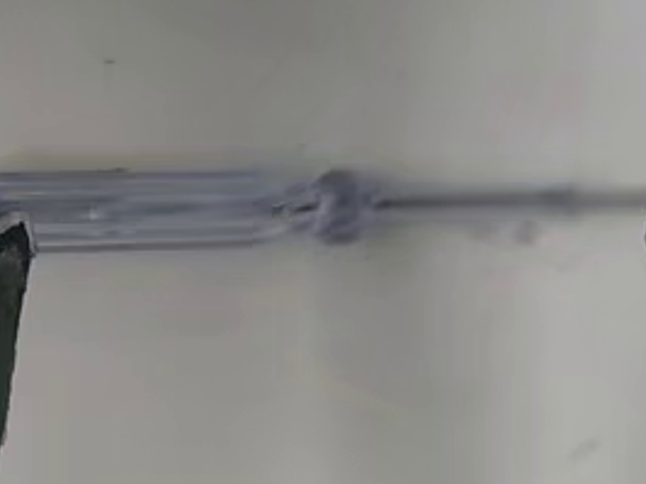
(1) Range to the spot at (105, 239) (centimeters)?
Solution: 16.7 centimeters.
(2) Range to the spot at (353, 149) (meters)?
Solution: 0.174 meters.
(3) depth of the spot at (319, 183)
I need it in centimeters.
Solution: 17.3 centimeters.
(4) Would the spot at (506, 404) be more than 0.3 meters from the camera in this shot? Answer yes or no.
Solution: No.
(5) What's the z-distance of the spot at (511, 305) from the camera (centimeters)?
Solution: 17.7 centimeters.
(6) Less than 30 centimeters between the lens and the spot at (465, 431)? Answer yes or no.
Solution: Yes.
